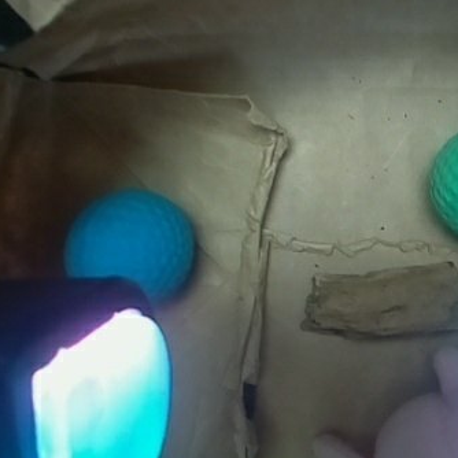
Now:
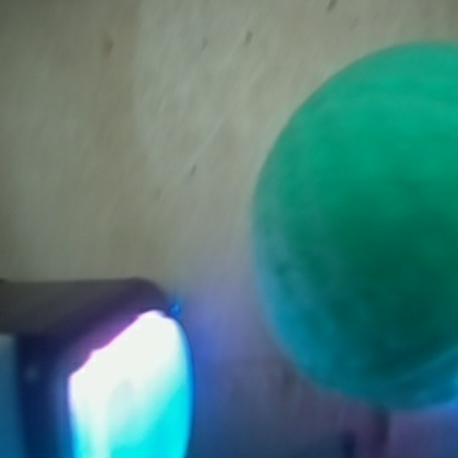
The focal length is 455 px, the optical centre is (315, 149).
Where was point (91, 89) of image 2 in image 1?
[342, 141]
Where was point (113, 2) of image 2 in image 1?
[346, 106]
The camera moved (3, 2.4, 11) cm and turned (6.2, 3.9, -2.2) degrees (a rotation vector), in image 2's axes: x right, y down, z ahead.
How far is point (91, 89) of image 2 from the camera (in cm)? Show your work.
In image 1: (342, 141)
Lens distortion: too large to triangulate
Depth by eye ≈ 6.3 cm
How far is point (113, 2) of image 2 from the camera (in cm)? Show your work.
In image 1: (346, 106)
Lens distortion: too large to triangulate
Depth by eye ≈ 6.6 cm
